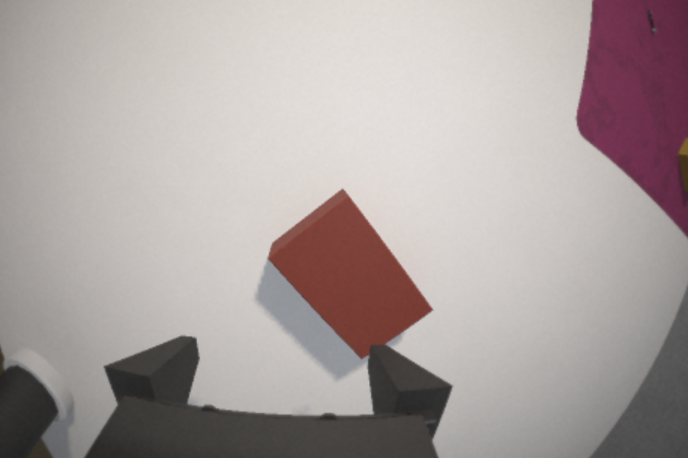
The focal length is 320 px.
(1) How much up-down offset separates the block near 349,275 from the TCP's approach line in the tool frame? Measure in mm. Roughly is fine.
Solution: 17 mm up
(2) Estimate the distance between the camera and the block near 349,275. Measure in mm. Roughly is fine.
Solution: 174 mm
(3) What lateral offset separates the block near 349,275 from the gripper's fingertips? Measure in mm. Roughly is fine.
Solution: 33 mm right
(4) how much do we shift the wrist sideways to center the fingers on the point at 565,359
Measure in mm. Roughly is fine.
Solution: 272 mm right
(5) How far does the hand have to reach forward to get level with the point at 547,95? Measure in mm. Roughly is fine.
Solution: 80 mm
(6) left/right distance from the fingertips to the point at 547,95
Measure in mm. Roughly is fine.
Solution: 182 mm right
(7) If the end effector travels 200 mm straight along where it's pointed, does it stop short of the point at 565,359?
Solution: no
